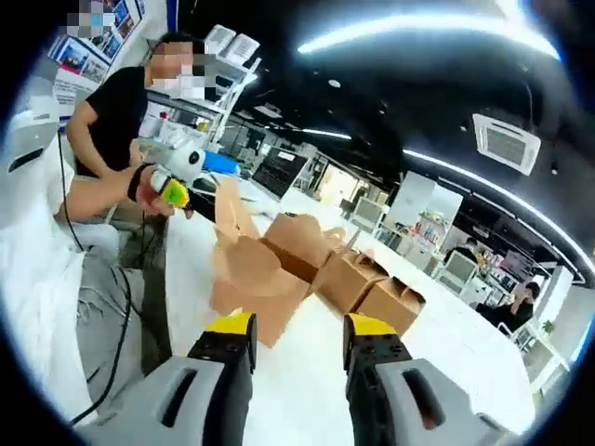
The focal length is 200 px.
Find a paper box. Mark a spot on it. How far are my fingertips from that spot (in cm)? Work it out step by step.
Where the fingertips would meet: pixel (316, 304), depth ~ 12.8 cm
Paper box: pixel (302, 246), depth ~ 27.3 cm
Forward = object depth - fingertip depth = 27.3 - 12.8 = 14.5 cm
Right of the fingertips ~ -0.9 cm
Down from the fingertips ~ -2.4 cm
Total distance = sqrt(forward**2 + right**2 + down**2) = sqrt(14.5**2 + (-0.9)**2 + (-2.4)**2) = 14.7 cm
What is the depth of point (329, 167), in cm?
554.9
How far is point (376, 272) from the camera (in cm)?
34.6
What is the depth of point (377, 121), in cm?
339.5
